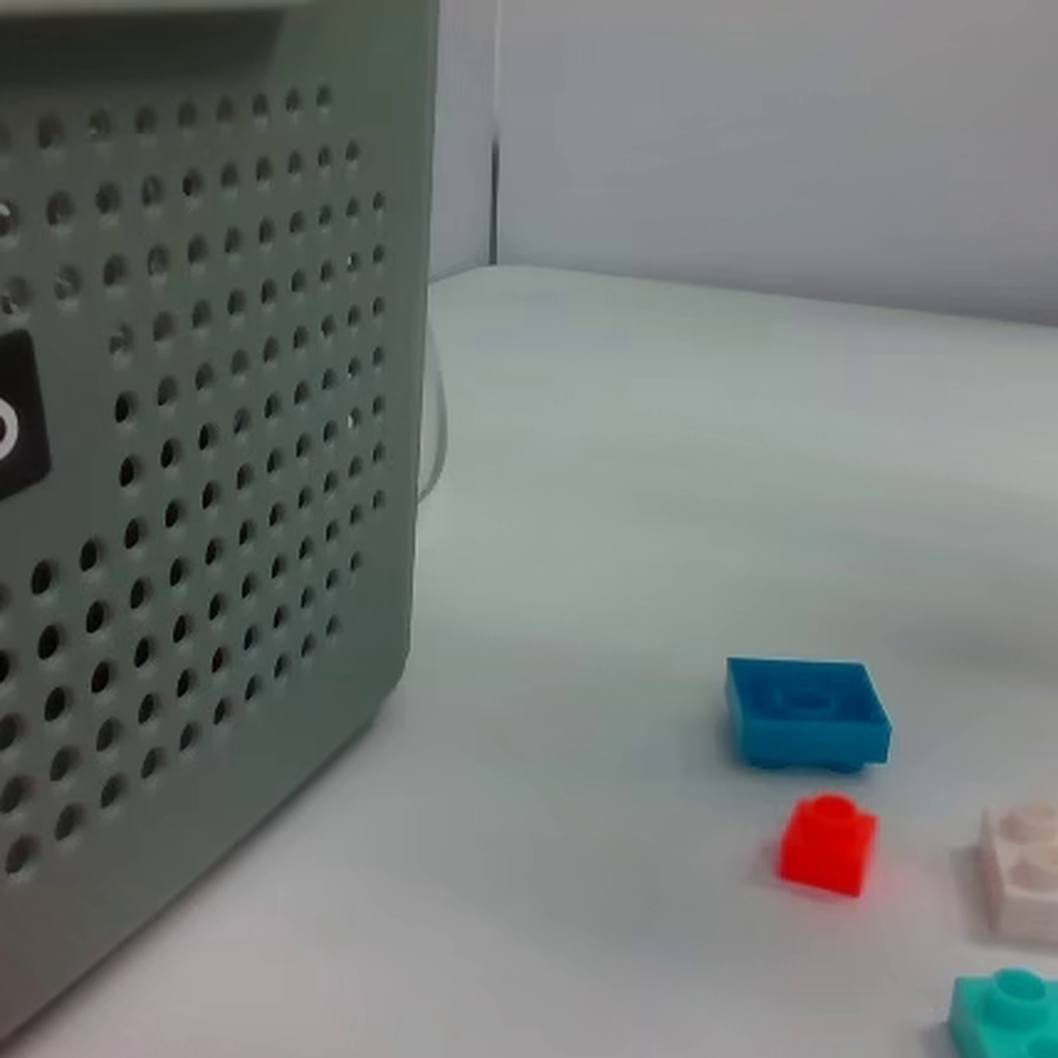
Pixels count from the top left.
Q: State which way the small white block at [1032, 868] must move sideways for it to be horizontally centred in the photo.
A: Left.
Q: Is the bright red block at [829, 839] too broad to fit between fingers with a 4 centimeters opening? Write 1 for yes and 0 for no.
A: 0
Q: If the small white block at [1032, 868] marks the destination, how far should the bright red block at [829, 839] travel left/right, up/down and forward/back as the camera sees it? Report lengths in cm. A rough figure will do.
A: Right: 3 centimeters / down: 0 centimeters / back: 1 centimeter.
